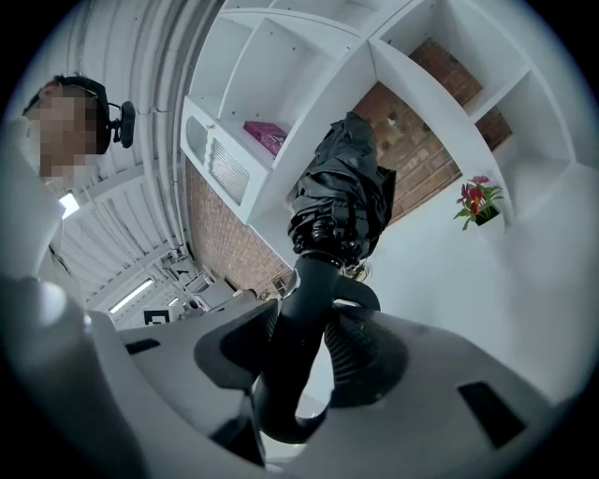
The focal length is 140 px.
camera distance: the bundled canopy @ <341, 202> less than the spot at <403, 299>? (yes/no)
Yes.
